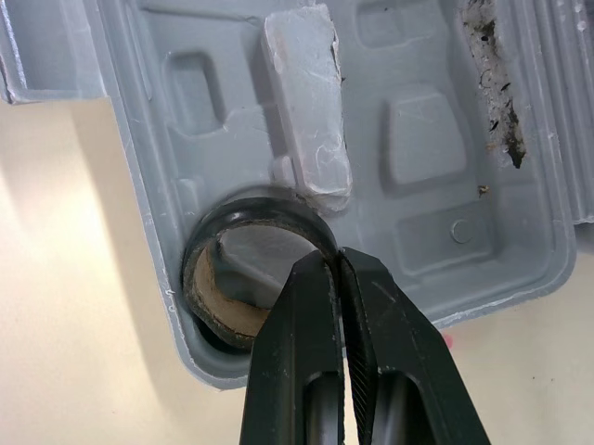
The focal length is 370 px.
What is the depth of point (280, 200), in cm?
10.0
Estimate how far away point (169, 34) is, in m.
0.107
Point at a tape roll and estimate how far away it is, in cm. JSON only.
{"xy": [205, 292], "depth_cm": 9.8}
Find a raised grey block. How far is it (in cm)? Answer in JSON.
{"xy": [306, 103], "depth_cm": 10.4}
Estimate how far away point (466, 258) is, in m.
0.126
